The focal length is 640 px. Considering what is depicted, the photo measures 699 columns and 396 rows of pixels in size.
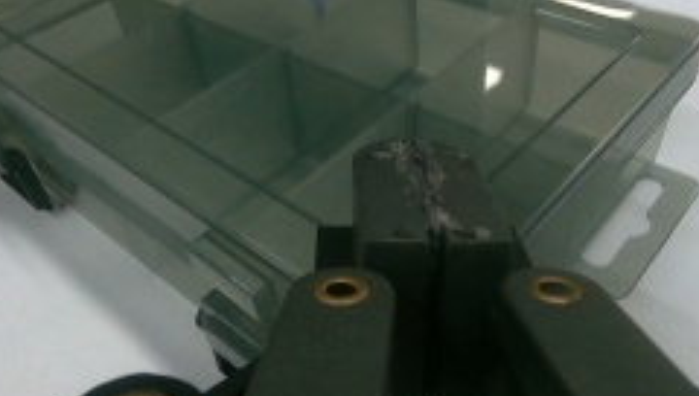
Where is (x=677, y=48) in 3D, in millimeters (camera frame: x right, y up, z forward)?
(84, 38, 159)

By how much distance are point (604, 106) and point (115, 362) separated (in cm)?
13.7

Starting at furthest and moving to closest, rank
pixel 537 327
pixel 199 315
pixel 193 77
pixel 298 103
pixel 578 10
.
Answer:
pixel 193 77 → pixel 298 103 → pixel 578 10 → pixel 199 315 → pixel 537 327

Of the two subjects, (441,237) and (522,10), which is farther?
(522,10)

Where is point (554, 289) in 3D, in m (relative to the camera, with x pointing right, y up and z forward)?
(0.025, -0.011, 0.075)

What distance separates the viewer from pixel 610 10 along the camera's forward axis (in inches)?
6.83

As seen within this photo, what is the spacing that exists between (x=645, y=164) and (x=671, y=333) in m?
0.053

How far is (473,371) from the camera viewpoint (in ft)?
0.270

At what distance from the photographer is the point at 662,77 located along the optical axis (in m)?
0.154

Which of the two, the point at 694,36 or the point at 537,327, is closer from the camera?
the point at 537,327

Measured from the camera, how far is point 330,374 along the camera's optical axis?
60mm

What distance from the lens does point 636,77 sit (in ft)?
0.508

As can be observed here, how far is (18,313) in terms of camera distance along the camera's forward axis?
0.179 meters

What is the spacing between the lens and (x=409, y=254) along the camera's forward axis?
0.080 meters

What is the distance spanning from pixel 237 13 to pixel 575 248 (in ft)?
0.446

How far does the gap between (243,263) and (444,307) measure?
42 millimetres

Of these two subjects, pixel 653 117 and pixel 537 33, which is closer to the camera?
pixel 653 117

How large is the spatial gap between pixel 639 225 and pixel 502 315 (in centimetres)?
12.4

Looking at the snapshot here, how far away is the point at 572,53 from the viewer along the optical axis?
18.5 cm

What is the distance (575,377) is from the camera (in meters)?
0.059

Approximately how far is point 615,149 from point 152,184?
0.339 ft

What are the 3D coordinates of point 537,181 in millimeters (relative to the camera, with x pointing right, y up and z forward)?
(36, 3, 119)

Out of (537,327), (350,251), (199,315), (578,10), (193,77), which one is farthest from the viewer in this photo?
(193,77)
